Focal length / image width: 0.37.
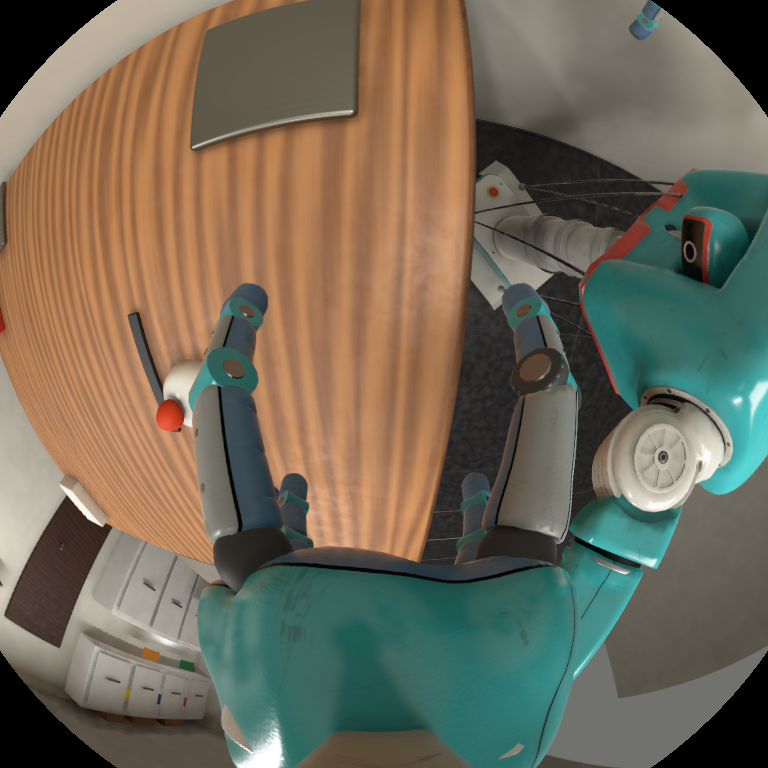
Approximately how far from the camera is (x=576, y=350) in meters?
1.34

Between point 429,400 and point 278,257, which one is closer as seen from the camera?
point 278,257

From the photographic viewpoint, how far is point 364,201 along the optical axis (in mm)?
314

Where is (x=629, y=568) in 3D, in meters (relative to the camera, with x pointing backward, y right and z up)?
(-0.125, 0.192, -0.144)

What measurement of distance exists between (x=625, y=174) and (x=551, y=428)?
1825 mm

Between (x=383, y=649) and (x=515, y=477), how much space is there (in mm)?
37

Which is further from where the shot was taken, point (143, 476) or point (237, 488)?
point (143, 476)

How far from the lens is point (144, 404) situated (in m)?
0.48

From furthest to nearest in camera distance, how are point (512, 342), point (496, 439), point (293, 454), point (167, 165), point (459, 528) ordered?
point (459, 528) > point (496, 439) > point (512, 342) > point (293, 454) > point (167, 165)

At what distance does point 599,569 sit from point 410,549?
0.73 m

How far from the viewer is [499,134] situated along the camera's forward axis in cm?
80.4

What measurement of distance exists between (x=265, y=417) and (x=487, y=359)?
3.847ft

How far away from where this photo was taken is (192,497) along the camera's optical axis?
25.95 inches

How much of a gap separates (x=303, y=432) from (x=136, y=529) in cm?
133.2

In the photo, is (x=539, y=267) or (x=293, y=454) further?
(x=539, y=267)

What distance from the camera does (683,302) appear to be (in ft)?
0.45

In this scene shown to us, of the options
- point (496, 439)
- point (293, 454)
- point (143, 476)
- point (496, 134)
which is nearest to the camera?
point (293, 454)

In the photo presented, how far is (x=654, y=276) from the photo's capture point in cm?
17.7

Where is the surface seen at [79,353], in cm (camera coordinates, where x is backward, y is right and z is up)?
(-40.9, -77.2, 7.7)

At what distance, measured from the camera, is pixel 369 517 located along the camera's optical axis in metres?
0.66

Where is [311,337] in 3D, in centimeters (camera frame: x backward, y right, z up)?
(-41.5, -11.0, 7.1)

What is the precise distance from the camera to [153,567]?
209.8 centimetres

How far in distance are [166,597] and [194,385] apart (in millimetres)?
4432
